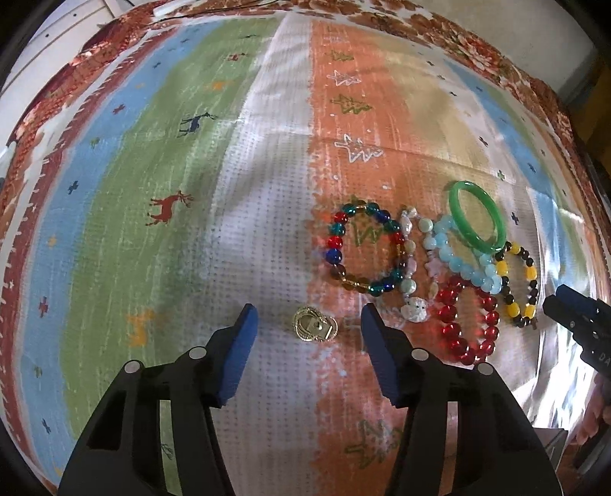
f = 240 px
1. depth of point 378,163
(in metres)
0.179 m
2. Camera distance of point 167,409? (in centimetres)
9.4 cm
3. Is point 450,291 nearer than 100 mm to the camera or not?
No
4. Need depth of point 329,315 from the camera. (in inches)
5.2 in
